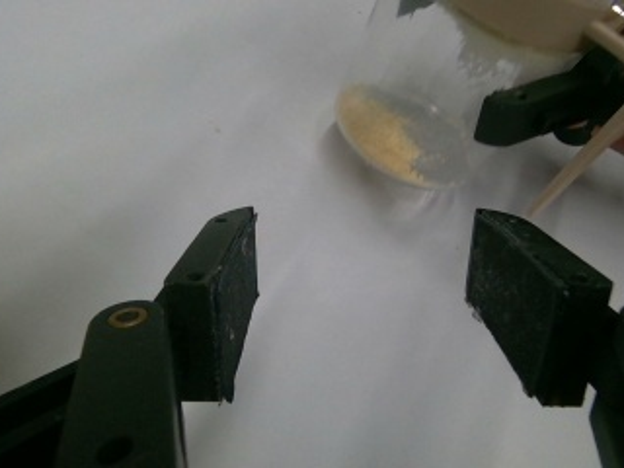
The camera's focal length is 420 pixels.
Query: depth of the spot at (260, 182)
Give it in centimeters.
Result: Depth: 19.5 cm.
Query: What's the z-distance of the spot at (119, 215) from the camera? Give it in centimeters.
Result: Roughly 16.5 cm from the viewpoint.
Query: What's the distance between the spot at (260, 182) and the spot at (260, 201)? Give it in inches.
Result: 0.4 in
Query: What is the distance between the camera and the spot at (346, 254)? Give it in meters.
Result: 0.192 m, roughly.
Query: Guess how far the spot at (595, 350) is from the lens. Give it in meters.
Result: It's about 0.072 m away.
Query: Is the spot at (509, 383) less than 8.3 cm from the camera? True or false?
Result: False.
